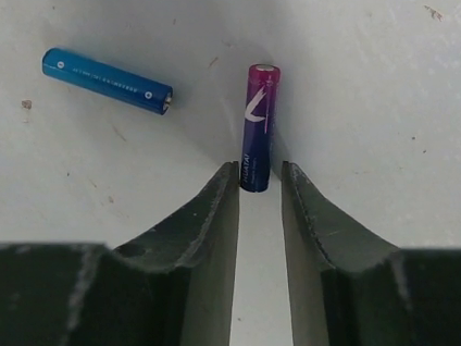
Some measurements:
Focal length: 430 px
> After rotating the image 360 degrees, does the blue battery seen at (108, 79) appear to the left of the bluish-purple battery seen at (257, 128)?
yes
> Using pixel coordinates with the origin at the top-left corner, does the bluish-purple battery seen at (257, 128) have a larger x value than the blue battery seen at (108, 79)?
yes
